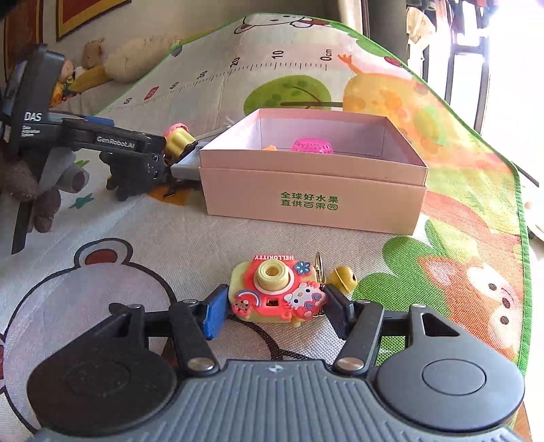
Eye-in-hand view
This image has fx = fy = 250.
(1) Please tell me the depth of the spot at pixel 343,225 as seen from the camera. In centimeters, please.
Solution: Depth: 22.1 cm.
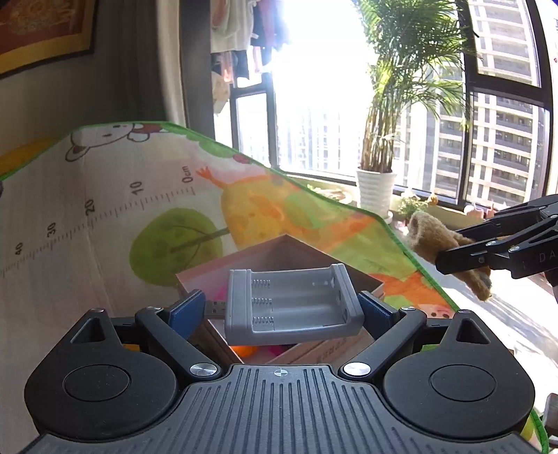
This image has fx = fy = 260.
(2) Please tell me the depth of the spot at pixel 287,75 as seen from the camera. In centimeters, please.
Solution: Depth: 231.3 cm.
